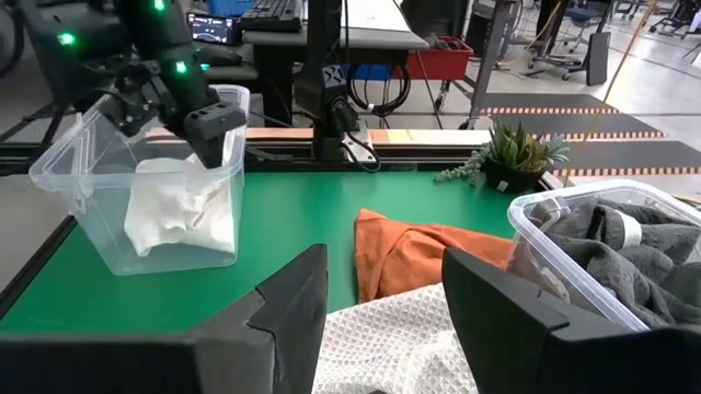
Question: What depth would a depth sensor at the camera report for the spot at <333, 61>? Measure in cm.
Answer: The camera sees the spot at <333, 61> at a depth of 54.4 cm.

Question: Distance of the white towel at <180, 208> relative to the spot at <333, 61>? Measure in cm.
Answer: The straight-line distance between the spot at <333, 61> and the white towel at <180, 208> is 32.2 cm.

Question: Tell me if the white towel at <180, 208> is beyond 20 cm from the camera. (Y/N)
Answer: Y

